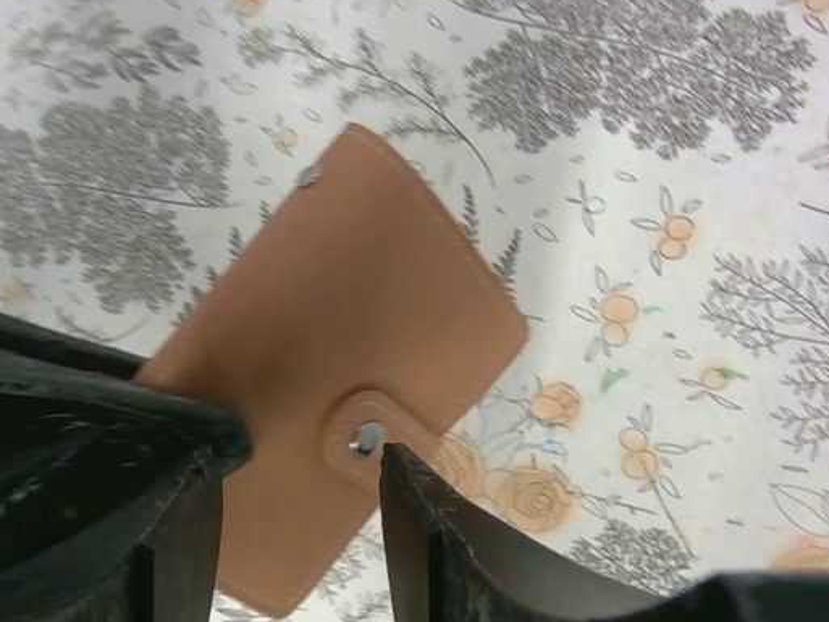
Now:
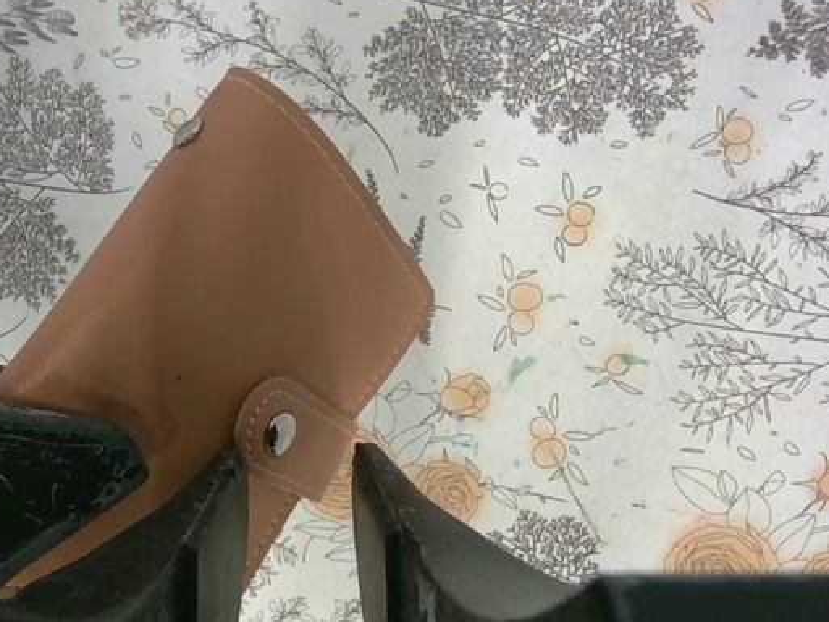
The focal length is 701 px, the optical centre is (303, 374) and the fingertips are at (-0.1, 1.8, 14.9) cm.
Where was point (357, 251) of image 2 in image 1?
[451, 282]
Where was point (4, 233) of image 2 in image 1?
[130, 243]
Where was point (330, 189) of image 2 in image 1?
[429, 231]
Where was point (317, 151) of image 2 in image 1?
[419, 197]
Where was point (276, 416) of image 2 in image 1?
[365, 424]
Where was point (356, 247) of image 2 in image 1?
[449, 279]
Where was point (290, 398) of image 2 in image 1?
[379, 409]
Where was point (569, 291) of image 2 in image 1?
[665, 304]
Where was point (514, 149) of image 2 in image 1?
[612, 164]
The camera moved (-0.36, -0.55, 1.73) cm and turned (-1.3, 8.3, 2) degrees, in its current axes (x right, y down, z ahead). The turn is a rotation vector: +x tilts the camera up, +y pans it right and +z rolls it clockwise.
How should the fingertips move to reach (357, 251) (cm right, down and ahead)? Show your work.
Same point in image 1: (451, 282)
Lens distortion: too large to triangulate
Estimated depth ≈ 14.4 cm
Right of the camera = (x − centre x) × depth ÷ focal length = (357 − 303) × 14.4 ÷ 701 = 1.1 cm
Down from the camera = (y − centre y) × depth ÷ focal length = (251 − 374) × 14.4 ÷ 701 = -2.5 cm
Offset = (right, down, depth) − fingertips = (1.1, -2.5, 14.4) − (-0.1, 1.8, 14.9) = (1.2, -4.3, -0.5) cm
Would closing now pinch that exact spot? no
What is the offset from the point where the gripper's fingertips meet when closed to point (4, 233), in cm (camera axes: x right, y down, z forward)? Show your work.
Same point in image 1: (130, 243)
Lens distortion: small
With the camera's turn undone = (130, 243) rotated by (1.3, -8.3, -2) degrees = (11, 228)
Shift in x = 11 − 4 = 7 px, too small to triangulate
Estimated depth ≈ 29.9 cm
Right of the camera ≈ -12.9 cm
Down from the camera ≈ -6.1 cm
Offset = (right, down, depth) − fingertips = (-12.9, -6.1, 29.9) − (-0.1, 1.8, 14.9) = (-12.8, -7.9, 15.0) cm
Would closing now pinch that exact spot? no
